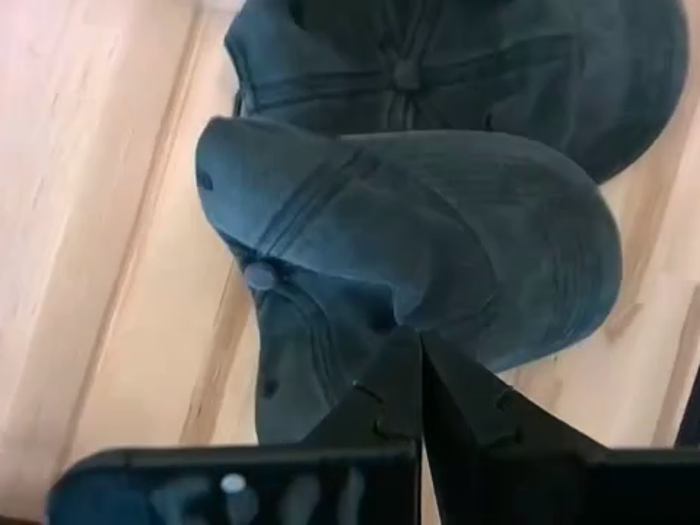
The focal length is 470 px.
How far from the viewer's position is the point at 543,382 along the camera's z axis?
0.302m

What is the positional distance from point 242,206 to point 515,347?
0.147m

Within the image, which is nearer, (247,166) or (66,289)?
(247,166)

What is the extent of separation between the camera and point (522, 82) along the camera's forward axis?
0.912ft

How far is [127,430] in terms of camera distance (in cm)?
26.9

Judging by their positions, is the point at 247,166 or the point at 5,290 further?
the point at 5,290

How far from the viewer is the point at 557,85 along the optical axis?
275mm

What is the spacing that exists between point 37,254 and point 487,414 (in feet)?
0.879

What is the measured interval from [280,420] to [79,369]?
11.4 centimetres

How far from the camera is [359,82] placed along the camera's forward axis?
262mm

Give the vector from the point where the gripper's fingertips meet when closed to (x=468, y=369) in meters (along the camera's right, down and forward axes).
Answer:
(0.004, -0.001, -0.028)

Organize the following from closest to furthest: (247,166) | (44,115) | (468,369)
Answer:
(468,369) < (247,166) < (44,115)

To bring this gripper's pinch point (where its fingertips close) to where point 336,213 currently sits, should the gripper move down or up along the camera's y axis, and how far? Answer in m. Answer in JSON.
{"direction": "up", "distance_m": 0.039}

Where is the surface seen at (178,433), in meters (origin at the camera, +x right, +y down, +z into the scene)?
(-0.097, 0.097, 0.272)

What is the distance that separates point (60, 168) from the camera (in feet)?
0.847

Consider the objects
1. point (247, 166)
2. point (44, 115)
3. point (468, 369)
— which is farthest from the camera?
point (44, 115)

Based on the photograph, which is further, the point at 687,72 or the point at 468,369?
the point at 687,72

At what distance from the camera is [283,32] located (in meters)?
0.229

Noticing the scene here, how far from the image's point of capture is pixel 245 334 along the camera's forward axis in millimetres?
274

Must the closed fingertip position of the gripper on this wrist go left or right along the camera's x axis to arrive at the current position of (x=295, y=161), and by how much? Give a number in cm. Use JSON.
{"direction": "left", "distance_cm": 3.9}

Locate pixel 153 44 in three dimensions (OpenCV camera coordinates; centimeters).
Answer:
(-10.5, -11.7, 26.0)

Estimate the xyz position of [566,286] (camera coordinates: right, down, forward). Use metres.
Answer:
(0.109, 0.012, 0.230)

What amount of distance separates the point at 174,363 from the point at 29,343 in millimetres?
74

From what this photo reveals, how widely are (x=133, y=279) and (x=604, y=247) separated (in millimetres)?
250

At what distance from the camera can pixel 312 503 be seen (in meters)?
0.037

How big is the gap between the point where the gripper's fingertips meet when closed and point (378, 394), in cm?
3.9

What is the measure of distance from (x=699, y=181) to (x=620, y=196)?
0.064 m
